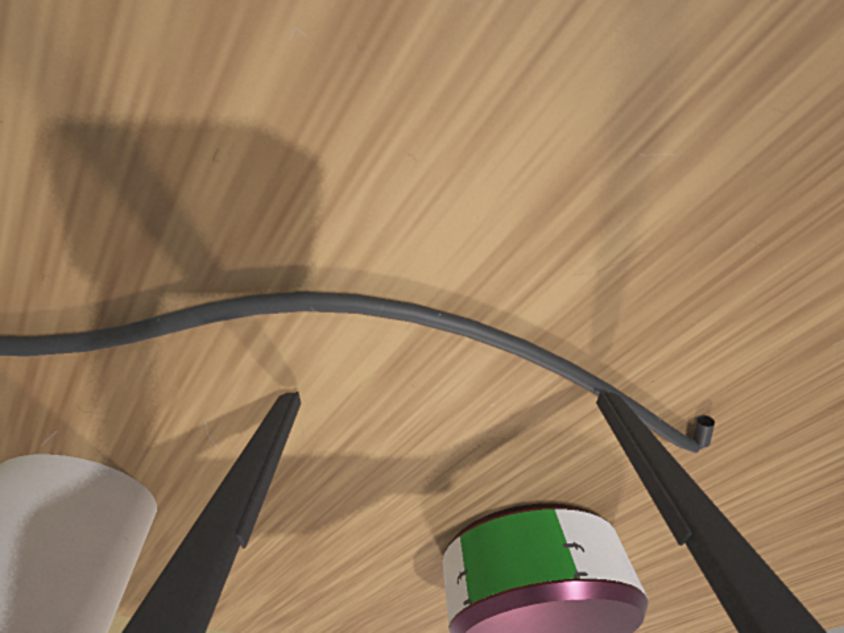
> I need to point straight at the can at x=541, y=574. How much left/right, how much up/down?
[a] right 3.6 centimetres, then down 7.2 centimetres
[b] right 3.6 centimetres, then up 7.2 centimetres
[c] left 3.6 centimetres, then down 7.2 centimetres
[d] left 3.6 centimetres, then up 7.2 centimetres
[a]
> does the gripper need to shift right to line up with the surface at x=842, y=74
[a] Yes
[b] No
[a]
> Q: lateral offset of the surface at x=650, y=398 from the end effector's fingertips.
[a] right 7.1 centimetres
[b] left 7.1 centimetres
[a]
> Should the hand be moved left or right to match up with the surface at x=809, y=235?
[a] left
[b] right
[b]
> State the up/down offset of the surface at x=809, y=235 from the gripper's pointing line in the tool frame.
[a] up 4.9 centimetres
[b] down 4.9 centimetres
[a]
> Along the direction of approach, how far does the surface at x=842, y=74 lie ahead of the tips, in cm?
0.5 centimetres
